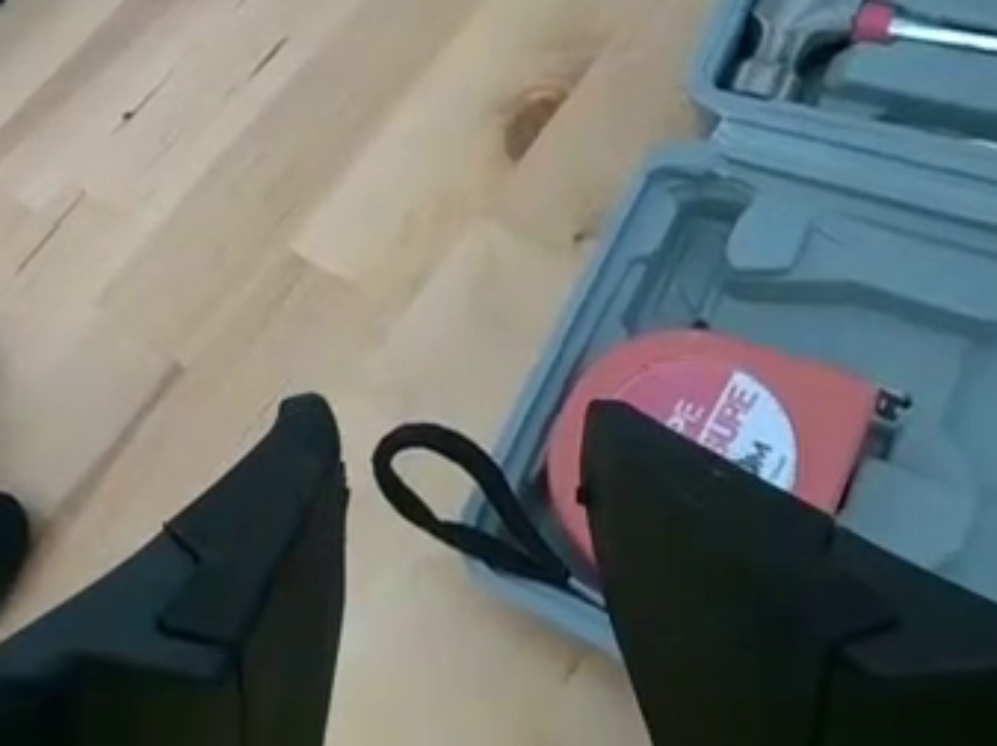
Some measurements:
- In gripper-forward terms, how far away is the hammer @ (818,13) from the tips?
A: 475 millimetres B: 170 millimetres C: 102 millimetres D: 284 millimetres
- B
- Camera frame question: should the TCP go up or down to point at the hammer @ (818,13)?
A: down B: up
- B
- gripper to the hammer @ (818,13): go left or go right?
A: left B: right
- B
